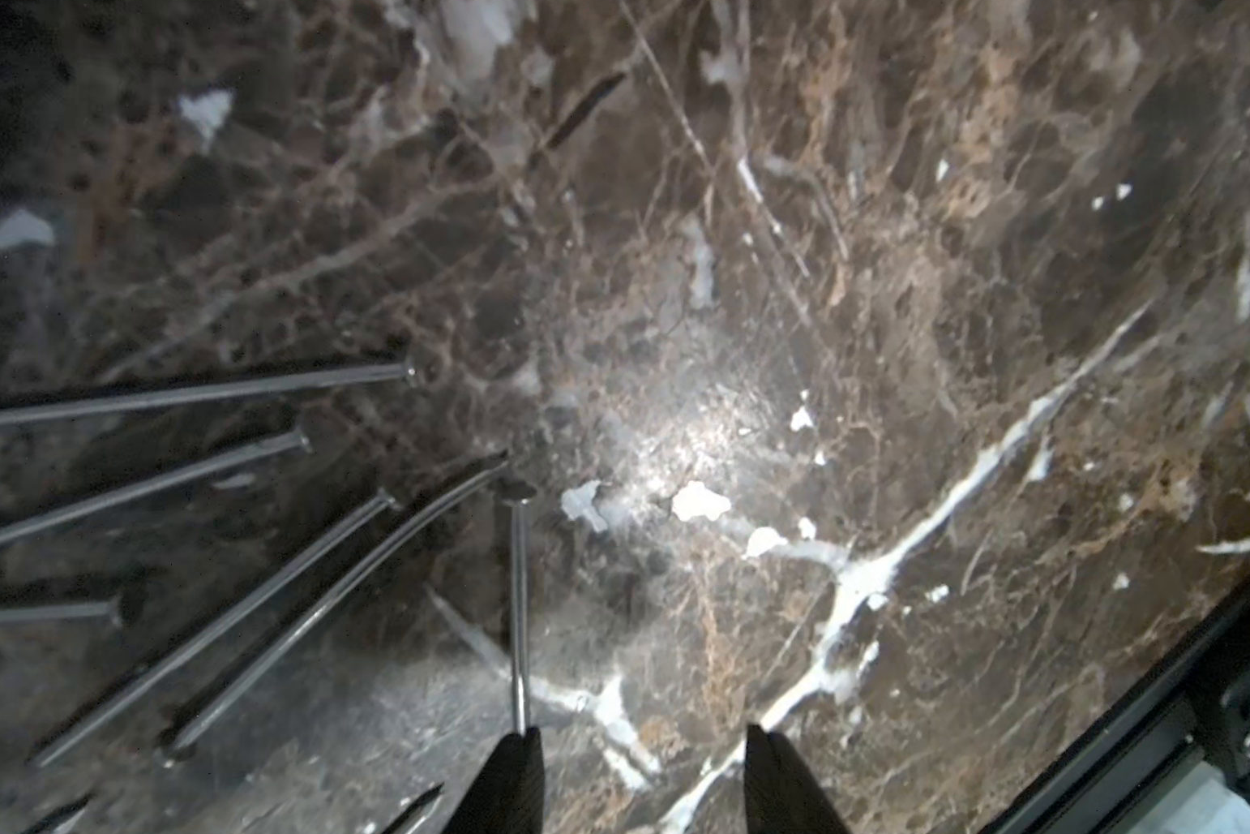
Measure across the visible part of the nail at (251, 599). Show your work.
Real size ≈ 7.1 cm
Opposite edges: (31, 762), (392, 496)
Apparent size = √((392 − 31)² + (762 − 496)²) = 448 px
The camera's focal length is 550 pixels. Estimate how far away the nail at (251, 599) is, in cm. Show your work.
Depth = focal length × real size / apparent size = 550 × 7.1 / 448 = 8.7 cm
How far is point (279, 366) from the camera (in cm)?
8.7
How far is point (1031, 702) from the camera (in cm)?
17.0
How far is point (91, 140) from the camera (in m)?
0.074
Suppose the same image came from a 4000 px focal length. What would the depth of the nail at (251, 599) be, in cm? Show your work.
Depth = focal length × real size / apparent size = 4000 × 7.1 / 448 = 63.4 cm
